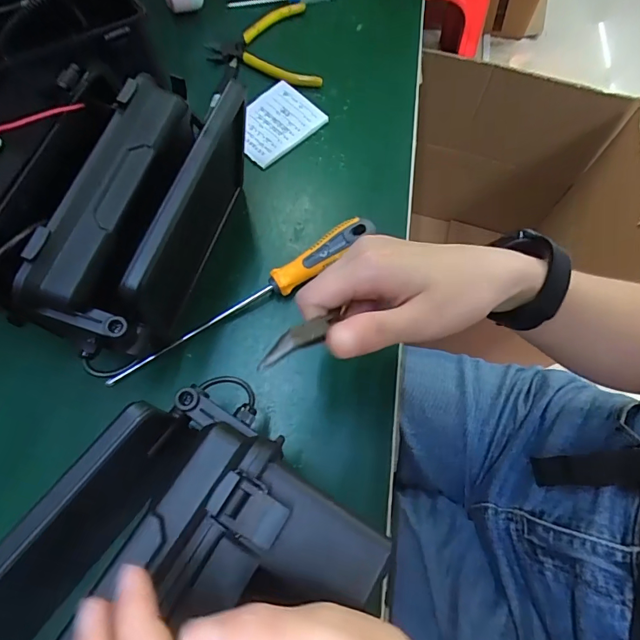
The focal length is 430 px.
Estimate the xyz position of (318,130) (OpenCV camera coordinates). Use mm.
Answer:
(-1, -185, 412)

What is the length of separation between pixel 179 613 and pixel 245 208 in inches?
11.87

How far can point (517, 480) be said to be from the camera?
0.412 metres

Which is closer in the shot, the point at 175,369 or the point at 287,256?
the point at 175,369

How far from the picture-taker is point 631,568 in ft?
1.028

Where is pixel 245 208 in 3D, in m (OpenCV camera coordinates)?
(-0.067, -0.101, 0.385)

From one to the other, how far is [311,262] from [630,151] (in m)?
0.819

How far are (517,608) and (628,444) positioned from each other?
0.539 feet

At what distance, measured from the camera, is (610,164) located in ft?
2.782

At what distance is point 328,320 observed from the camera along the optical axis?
22.8 cm

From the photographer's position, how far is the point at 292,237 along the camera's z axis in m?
0.383

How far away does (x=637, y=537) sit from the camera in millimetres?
325

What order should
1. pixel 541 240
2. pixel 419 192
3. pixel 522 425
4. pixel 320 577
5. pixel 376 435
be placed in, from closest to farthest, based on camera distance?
pixel 320 577 → pixel 541 240 → pixel 376 435 → pixel 522 425 → pixel 419 192

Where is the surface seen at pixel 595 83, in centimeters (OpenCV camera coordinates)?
(119.9, -103.0, 183.5)

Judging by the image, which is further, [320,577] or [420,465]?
[420,465]

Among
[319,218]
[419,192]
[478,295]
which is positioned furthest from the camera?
[419,192]

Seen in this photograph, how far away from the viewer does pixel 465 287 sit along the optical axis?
230mm

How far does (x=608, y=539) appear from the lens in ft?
1.052

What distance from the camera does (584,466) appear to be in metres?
0.359

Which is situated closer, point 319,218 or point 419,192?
point 319,218

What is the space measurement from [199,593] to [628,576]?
310 millimetres

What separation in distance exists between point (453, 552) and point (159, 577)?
0.315 m

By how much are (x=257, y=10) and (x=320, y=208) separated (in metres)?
0.285
